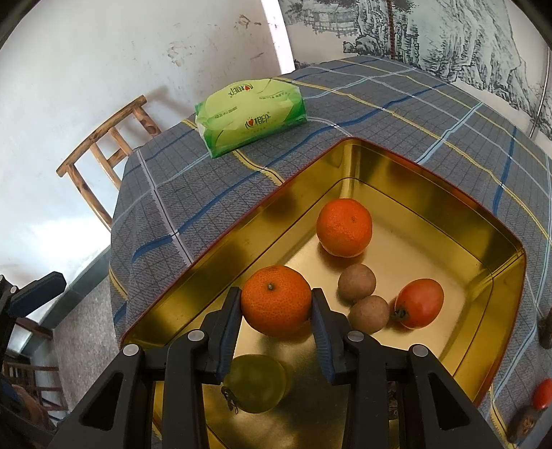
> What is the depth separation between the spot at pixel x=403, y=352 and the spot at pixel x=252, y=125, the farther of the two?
Approx. 17.5 centimetres.
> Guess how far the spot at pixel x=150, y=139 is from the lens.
Approx. 77.0 centimetres.
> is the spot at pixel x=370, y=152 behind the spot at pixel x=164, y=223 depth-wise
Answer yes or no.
No.
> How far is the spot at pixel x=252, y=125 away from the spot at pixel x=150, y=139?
Approx. 76.2 centimetres.
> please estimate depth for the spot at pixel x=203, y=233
Approx. 19.3 centimetres.
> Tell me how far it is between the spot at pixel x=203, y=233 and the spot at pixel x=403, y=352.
Approx. 17.7 centimetres.
